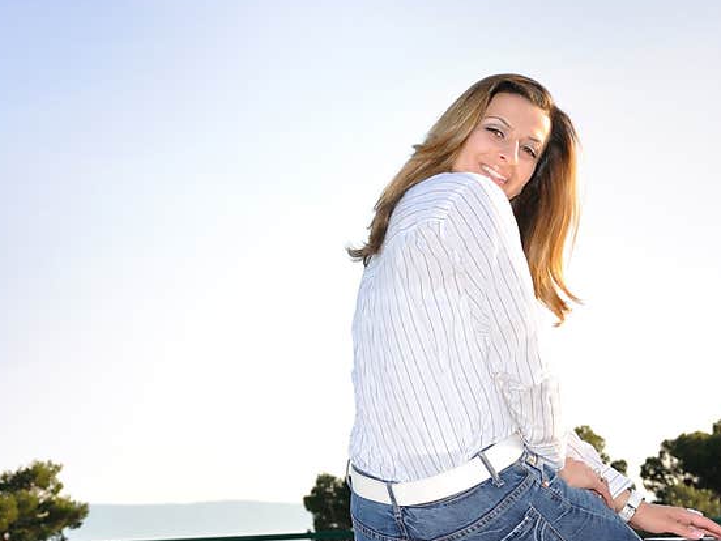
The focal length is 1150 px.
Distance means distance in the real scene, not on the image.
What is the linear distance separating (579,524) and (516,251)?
1.69 ft

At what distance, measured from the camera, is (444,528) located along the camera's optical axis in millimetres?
2002

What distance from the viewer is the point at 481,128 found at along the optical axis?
2426 millimetres

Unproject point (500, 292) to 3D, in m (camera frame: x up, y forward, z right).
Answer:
(-0.04, 1.99, 0.24)

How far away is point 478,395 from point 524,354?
105 millimetres

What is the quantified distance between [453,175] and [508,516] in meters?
0.61

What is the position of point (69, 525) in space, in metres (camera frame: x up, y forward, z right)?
(-4.56, 20.39, -5.19)

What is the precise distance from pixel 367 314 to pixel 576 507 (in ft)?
1.70

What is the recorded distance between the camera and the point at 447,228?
200 centimetres

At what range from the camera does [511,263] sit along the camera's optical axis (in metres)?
2.01

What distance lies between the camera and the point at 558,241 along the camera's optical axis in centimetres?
281

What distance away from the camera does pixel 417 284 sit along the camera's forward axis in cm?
202

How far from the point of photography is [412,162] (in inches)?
95.9

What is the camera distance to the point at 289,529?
6.75m

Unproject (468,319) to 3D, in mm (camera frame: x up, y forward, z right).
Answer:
(-85, 2006, 187)

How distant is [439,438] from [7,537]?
1938 centimetres

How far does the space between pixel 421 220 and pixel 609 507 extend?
2.33 feet

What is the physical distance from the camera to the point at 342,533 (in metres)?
6.61
